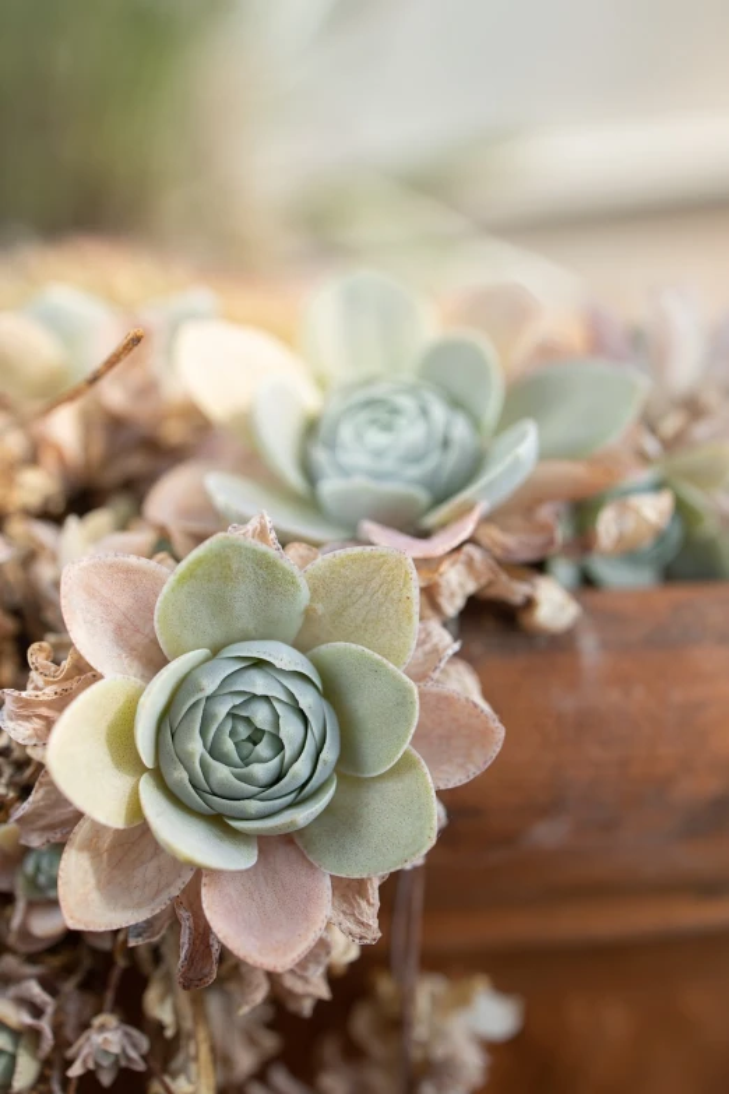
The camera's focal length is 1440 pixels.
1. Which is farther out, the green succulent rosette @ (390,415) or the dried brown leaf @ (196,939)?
The green succulent rosette is further away.
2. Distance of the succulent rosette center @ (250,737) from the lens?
I'd say 196 mm.
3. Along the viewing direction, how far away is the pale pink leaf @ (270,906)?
The pale pink leaf @ (270,906) sits about 196 mm away.
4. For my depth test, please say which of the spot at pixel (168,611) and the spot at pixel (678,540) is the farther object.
My answer is the spot at pixel (678,540).
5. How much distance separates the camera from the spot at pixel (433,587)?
Roughly 222 mm.
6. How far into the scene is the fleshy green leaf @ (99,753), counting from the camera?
It's roughly 191 mm from the lens.
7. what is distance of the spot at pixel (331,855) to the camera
I'd estimate 199 mm.
